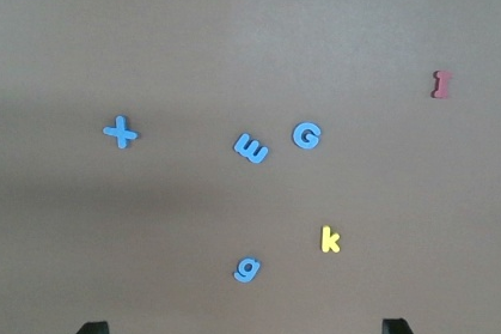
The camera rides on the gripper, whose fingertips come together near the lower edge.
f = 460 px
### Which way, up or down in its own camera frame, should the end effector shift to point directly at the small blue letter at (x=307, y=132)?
up

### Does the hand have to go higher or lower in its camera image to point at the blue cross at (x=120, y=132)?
up

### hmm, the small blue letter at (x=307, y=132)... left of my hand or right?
right

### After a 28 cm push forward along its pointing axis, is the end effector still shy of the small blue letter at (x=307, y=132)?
yes

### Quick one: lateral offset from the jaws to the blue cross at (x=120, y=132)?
left by 16.7 cm

